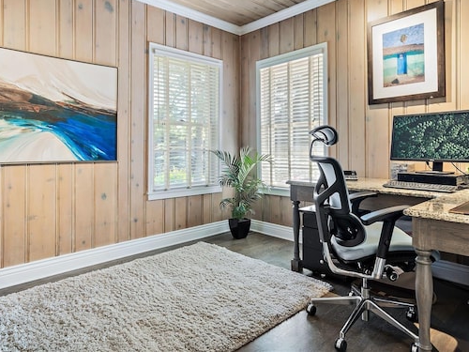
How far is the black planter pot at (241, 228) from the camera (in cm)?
392.2
